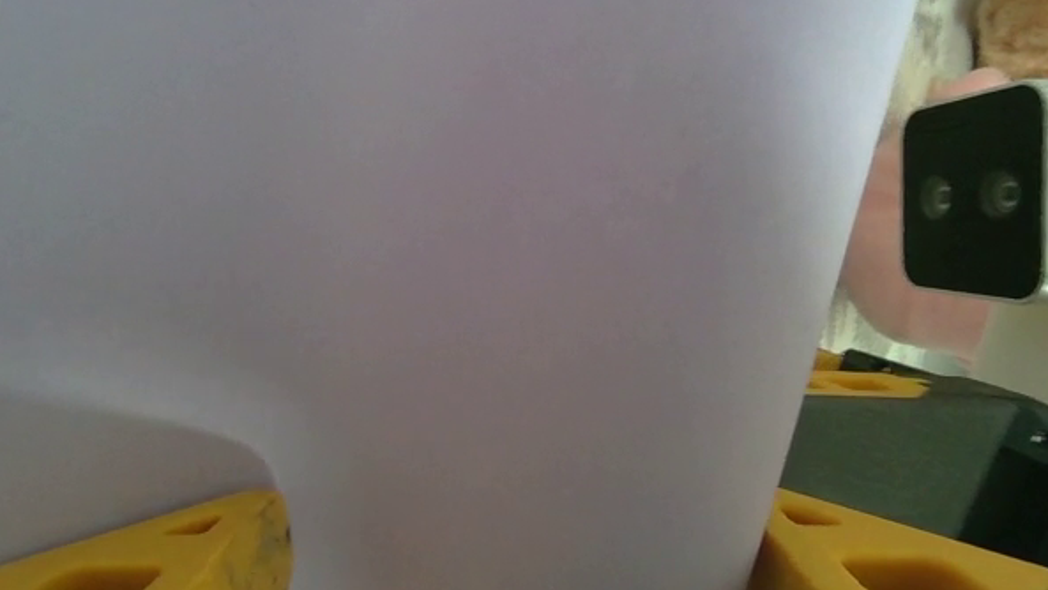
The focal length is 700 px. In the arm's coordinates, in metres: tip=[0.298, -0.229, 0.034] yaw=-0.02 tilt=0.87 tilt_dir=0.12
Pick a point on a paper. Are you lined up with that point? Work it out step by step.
Paper: pixel (417, 168)
Spot straight below the gripper: (497, 520)
Gap right in the picture ≈ -0.009 m
Gap up in the picture ≈ 0.050 m
Picture right, in the arm's axes = (cos(yaw), sin(yaw)) = (cos(-0.02), sin(-0.02)) = (1.000, -0.020)
Picture up, in the arm's axes = (-sin(yaw), cos(yaw)) = (0.020, 1.000)
Move = gap right * picture right + gap up * picture up = -0.009 * (1.000, -0.020) + 0.050 * (0.020, 1.000) = (-0.008, 0.050) m
Target = tip + move = (0.298, -0.229) + (-0.008, 0.050) = (0.290, -0.179) m
Distance to move = sqrt((-0.008)^2 + 0.050^2) = 0.051 m
Lined up (within 0.02 m)? 0.051 >= 0.02, so no
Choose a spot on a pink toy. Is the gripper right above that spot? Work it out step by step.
Pink toy: pixel (925, 318)
Spot straight below the gripper: (497, 520)
Gap right in the picture ≈ 0.240 m
Gap up in the picture ≈ -0.050 m, after correcting for the viewing angle (in raw pixels, the point is above the landing spot)
Picture right, in the arm's axes = (cos(yaw), sin(yaw)) = (cos(-0.02), sin(-0.02)) = (1.000, -0.020)
Picture up, in the arm's axes = (-sin(yaw), cos(yaw)) = (0.020, 1.000)
Move = gap right * picture right + gap up * picture up = 0.240 * (1.000, -0.020) + (-0.050) * (0.020, 1.000) = (0.239, -0.055) m
Target = tip + move = (0.298, -0.229) + (0.239, -0.055) = (0.537, -0.284) m
Distance to move = sqrt(0.239^2 + (-0.055)^2) = 0.245 m
Lined up (within 0.02 m)? 0.245 >= 0.02, so no
